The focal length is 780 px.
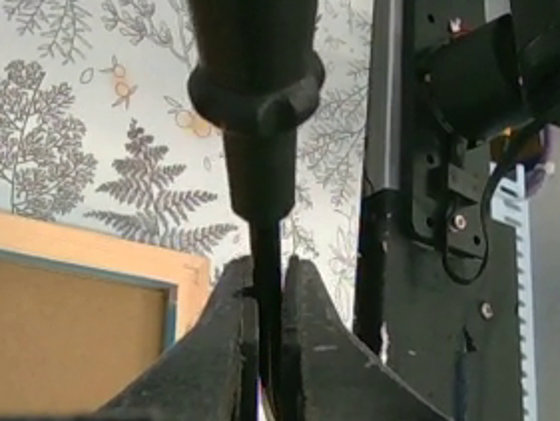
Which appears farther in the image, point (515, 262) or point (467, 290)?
point (515, 262)

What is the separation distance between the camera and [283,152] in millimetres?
96

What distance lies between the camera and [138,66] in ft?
1.205

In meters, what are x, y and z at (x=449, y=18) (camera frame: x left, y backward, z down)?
(-0.111, -0.508, -0.126)

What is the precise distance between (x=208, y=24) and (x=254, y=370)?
1.58 inches

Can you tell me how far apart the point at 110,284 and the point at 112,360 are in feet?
0.100

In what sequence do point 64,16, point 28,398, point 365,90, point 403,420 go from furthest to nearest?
point 365,90 > point 64,16 > point 28,398 > point 403,420

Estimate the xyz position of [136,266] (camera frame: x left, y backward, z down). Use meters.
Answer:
(0.059, -0.320, 0.023)

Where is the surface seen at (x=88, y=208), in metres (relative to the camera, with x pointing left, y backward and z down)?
(0.082, -0.335, -0.001)

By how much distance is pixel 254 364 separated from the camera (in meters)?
0.094

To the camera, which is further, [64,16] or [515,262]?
[515,262]

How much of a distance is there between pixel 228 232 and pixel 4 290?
0.372ft

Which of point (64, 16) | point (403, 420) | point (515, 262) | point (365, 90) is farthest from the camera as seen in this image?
point (515, 262)

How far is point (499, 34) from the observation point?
43.1cm

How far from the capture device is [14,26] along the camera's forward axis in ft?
1.096

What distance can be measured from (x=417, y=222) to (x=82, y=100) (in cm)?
19.9

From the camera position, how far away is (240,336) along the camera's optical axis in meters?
0.104

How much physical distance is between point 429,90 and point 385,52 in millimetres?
36

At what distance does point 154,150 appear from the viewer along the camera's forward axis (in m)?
0.361

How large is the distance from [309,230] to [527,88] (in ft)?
0.441

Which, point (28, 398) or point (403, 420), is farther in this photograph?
point (28, 398)

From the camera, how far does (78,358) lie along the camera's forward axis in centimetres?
30.6

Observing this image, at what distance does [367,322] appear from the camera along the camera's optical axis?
0.418 metres
